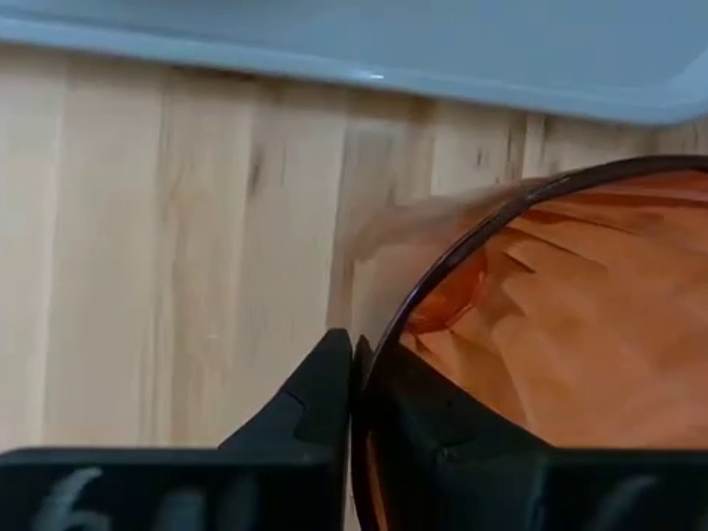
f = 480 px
Input: Range to the spot at pixel <121, 460>?
Output: roughly 33 mm
Input: Less than 60 mm from the camera: is that where the spot at pixel <497, 472> is?
Output: yes
Input: From this vantage point, how far off is the spot at pixel <575, 139>?
Output: roughly 235 mm
Input: Give me the range from the camera to the spot at pixel <599, 160>.
Output: roughly 237 mm
Input: distance camera the spot at pixel <634, 56>
Output: roughly 232 mm
Input: Tell me how far into the scene the spot at pixel <193, 114> sits, measured from the camera.
Output: roughly 220 mm
Input: At what distance from the camera does the spot at pixel <227, 191> appear?
Output: roughly 223 mm
